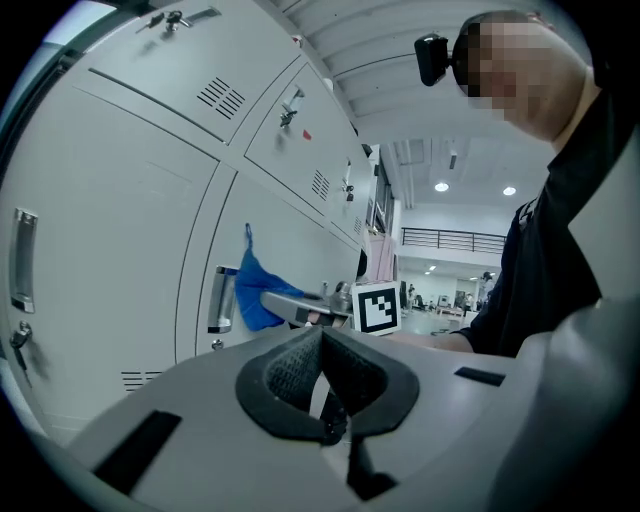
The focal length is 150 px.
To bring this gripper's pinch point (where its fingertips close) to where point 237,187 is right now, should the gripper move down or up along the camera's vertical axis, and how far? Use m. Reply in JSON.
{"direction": "up", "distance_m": 0.160}

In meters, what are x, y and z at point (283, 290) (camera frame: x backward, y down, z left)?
(-0.215, 0.053, 0.055)

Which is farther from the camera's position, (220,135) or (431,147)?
(431,147)

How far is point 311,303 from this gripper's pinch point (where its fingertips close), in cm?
9.2

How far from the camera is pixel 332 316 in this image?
18.5 cm

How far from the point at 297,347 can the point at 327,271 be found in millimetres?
386

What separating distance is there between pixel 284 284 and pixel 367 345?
0.567 ft

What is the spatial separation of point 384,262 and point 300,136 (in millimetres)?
1241

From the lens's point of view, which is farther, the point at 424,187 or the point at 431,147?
the point at 424,187

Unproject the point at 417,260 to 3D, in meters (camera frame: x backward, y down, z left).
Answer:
(-4.893, 0.204, -3.481)

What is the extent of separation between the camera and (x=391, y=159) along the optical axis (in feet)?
12.013

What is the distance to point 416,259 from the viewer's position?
489.4 centimetres

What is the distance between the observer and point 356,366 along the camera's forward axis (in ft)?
0.216

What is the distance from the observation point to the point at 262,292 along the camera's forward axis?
20.5 centimetres

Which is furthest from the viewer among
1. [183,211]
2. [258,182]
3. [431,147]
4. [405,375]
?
[431,147]

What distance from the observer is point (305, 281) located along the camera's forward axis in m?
0.376

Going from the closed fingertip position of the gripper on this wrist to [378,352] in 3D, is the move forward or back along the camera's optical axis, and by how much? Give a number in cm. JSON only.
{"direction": "back", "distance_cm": 4.5}

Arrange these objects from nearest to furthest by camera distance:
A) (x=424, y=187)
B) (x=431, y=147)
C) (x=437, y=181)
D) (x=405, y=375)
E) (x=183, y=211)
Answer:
(x=405, y=375) < (x=183, y=211) < (x=431, y=147) < (x=437, y=181) < (x=424, y=187)

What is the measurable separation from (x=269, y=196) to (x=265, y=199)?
0.011 meters

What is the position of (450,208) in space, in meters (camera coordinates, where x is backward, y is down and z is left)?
(-4.364, -1.686, -4.710)

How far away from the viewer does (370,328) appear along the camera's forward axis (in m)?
0.170

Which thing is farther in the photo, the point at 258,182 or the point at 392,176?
the point at 392,176

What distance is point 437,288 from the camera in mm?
4660

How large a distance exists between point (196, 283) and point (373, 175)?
260.0 centimetres

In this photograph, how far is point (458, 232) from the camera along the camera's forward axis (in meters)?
4.168

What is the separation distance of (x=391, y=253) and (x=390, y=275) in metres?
0.204

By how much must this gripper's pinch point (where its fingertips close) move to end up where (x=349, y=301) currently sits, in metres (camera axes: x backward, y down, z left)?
(-0.086, 0.009, -0.031)
